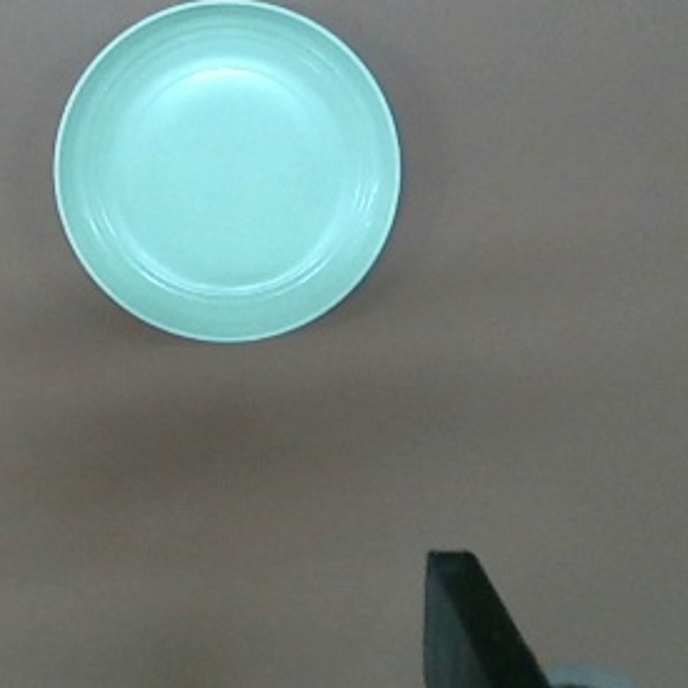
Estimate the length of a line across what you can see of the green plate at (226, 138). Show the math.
True span ~ 19.6 cm
Edge pixels: (56, 170), (399, 170)
Span in pixels = 399 - 56 = 343 px
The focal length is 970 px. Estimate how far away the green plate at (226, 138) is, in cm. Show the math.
Depth = focal length * true span / span in pixels = 970 * 19.6 / 343 = 55.4 cm
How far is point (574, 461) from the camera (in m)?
0.599
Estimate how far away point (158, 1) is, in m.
0.567
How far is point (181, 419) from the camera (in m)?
0.602
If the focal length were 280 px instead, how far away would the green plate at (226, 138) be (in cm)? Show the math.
Depth = focal length * true span / span in pixels = 280 * 19.6 / 343 = 16.0 cm
